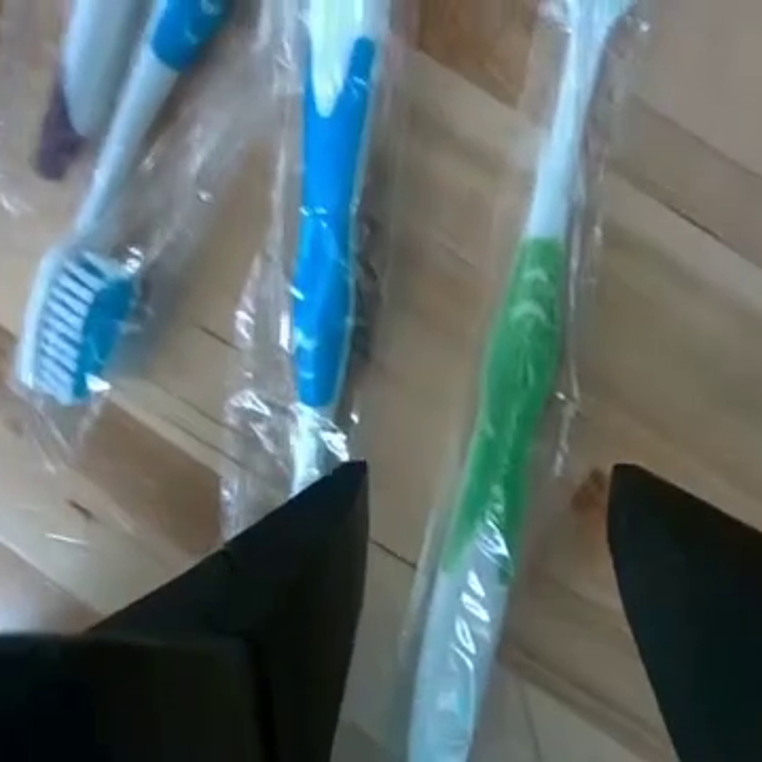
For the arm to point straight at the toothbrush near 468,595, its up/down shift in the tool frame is 3 cm down.
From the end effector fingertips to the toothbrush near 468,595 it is 3 cm.
